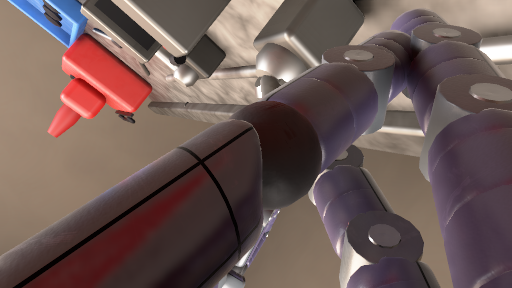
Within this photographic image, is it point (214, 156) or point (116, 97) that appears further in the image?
point (116, 97)

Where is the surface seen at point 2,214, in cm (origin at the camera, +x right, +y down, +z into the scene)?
(-154.0, 42.8, 239.6)

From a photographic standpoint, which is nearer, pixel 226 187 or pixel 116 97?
pixel 226 187

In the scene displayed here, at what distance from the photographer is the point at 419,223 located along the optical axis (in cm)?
213.9

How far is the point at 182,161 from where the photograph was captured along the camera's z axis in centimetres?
6.5

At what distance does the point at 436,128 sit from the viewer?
0.087 meters

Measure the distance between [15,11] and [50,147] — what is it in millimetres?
825

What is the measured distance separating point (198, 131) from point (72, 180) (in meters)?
0.900

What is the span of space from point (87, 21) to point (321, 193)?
1252 mm

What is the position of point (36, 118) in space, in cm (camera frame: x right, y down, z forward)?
(-134.9, -15.7, 242.3)

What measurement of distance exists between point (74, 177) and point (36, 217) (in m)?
0.328

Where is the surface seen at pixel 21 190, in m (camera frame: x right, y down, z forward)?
(-1.443, 0.286, 2.428)

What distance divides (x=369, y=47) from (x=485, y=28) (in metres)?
0.254

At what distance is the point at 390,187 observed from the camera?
96.58 inches

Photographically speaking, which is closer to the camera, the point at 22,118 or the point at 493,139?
the point at 493,139

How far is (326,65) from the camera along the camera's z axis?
0.101m

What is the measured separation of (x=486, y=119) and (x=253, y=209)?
4.7 cm

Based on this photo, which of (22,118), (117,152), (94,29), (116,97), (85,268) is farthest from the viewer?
(117,152)

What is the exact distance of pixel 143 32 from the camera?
1.651 feet

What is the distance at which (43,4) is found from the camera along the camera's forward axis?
133.7 centimetres

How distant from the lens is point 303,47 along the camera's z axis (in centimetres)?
35.3

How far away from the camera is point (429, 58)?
0.107m

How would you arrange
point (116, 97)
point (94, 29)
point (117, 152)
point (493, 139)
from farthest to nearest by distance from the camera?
point (117, 152) → point (116, 97) → point (94, 29) → point (493, 139)
